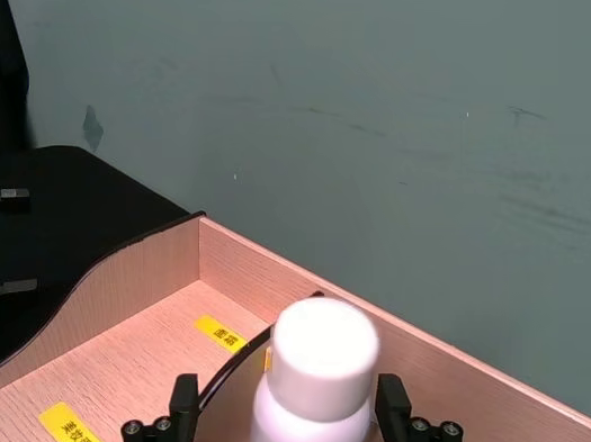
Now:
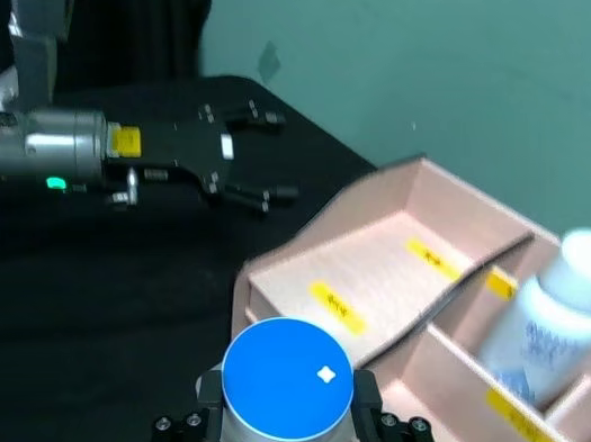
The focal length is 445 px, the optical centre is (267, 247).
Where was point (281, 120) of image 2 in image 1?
[25, 194]
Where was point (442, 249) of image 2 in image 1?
[242, 321]
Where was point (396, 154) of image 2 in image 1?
[226, 209]
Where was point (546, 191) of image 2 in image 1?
[367, 230]
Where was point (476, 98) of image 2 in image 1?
[283, 141]
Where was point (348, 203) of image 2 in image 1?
[101, 286]
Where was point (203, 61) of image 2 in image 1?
[33, 134]
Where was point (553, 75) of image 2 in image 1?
[343, 109]
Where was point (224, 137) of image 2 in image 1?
out of view
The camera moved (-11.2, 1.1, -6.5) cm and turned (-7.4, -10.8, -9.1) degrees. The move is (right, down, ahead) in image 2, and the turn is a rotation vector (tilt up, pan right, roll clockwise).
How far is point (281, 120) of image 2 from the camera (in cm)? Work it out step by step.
Same point in image 1: (25, 194)
Lens distortion: small
Without the rotation = (25, 194) rotated by (7.4, 10.8, 9.1) degrees = (134, 111)
Disparity in x = 134 - 281 = -147 px
Pixels from centre = 134 - 267 = -133 px
Depth = (focal length × move right - pixels from centre × move ahead) / disparity = (445 × (-11.2) - (-133) × (-6.5)) / (-147) = (-4984 - 864.5) / (-147) = -5848.5 / (-147) = 39.8 cm
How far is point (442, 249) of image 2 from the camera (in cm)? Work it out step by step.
Same point in image 1: (242, 321)
Lens distortion: small
Without the rotation = (242, 321) rotated by (7.4, 10.8, 9.1) degrees = (319, 265)
Disparity in x = 319 - 442 = -123 px
Pixels from centre = 319 - 267 = 52 px
Depth = (focal length × move right - pixels from centre × move ahead) / disparity = (445 × (-11.2) - 52 × (-6.5)) / (-123) = (-4984 - (-338)) / (-123) = -4646 / (-123) = 37.8 cm
